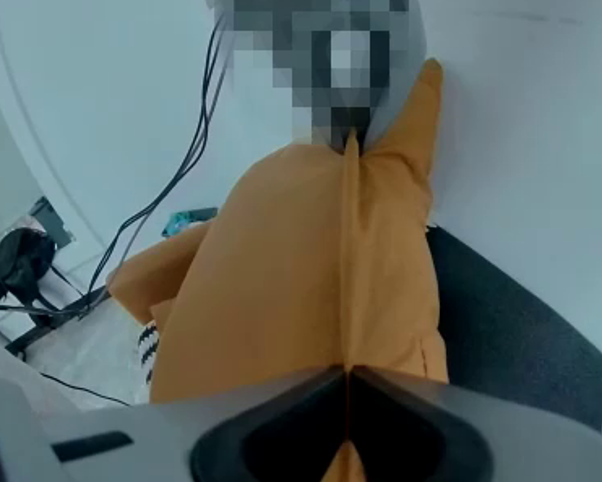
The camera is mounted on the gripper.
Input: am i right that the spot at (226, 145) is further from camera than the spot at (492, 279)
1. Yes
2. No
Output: 1
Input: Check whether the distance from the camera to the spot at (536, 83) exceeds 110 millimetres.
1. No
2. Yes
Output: 2
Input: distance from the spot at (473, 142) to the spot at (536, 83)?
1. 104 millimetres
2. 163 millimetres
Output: 1
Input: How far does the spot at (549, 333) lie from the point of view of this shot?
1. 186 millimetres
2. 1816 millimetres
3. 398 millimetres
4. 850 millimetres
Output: 1
